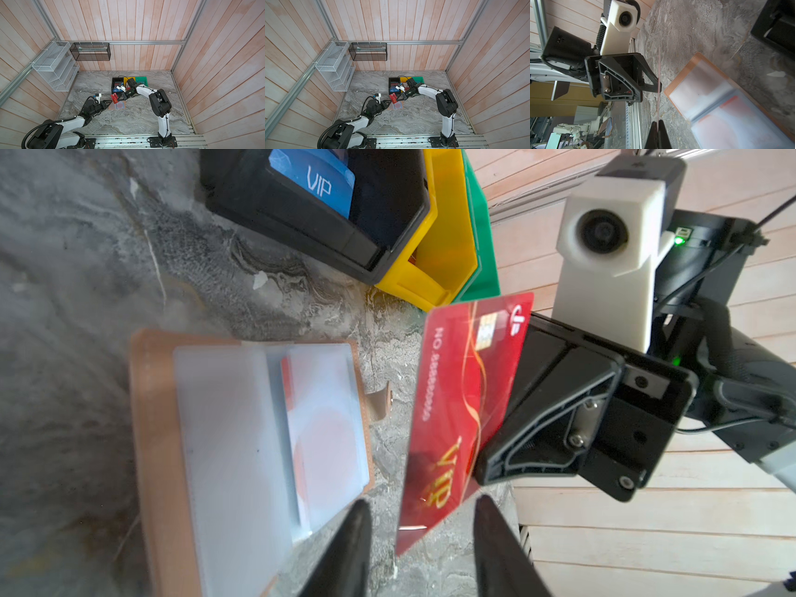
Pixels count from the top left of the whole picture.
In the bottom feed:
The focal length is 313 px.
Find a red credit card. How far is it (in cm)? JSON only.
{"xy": [462, 396], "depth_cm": 10.1}
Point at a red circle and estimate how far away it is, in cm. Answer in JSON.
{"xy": [323, 444], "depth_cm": 18.5}
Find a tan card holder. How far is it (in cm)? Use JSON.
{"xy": [153, 434], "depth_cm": 10.5}
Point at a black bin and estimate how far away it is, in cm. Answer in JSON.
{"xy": [294, 208], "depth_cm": 15.8}
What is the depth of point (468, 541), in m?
0.39
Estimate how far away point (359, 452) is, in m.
0.22
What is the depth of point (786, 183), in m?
0.62
